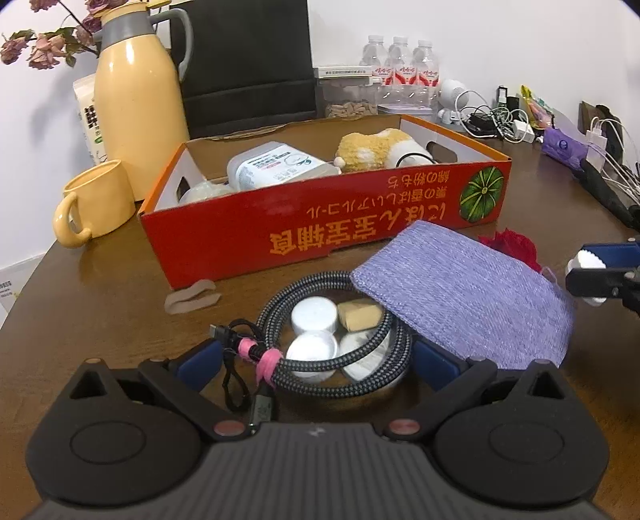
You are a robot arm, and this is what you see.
Input: Is the spot at 215,149 further away from the camera than the spot at 495,130?
Output: No.
Input: Camera-to-spot at 432,459 range?
Output: The distance from the camera to the spot at 432,459 comes out to 1.9 inches.
Input: How far is it from the spot at 438,69 over to the spot at 523,375?
Output: The 3D distance between the spot at 438,69 and the spot at 523,375 comes to 28.5 inches.
Input: I'm checking: the spot at 438,69 further than 40 inches from the camera?
Output: No.
Input: Is it the case that the spot at 323,229 lies farther from the camera than the spot at 275,361?
Output: Yes.
